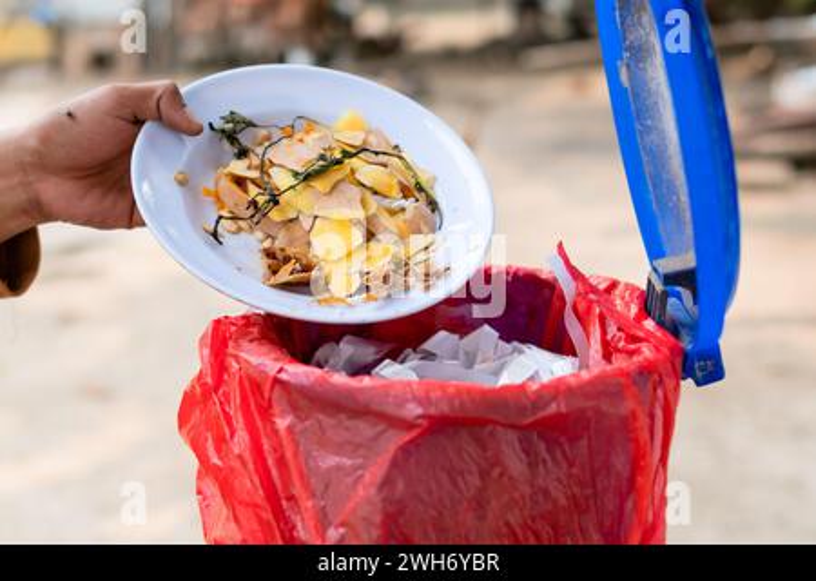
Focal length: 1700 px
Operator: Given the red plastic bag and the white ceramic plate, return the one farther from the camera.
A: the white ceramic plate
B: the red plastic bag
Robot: A: the white ceramic plate
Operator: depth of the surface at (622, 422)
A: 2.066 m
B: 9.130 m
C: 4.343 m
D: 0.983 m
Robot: D: 0.983 m
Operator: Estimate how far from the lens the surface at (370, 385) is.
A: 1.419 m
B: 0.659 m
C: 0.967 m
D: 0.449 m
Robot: C: 0.967 m
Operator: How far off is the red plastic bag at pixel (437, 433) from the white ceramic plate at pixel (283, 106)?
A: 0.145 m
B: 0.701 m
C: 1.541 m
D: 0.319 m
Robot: D: 0.319 m
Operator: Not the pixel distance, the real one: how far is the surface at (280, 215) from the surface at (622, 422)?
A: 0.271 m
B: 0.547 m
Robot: A: 0.271 m
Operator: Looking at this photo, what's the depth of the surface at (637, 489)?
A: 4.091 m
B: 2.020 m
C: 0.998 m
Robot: C: 0.998 m
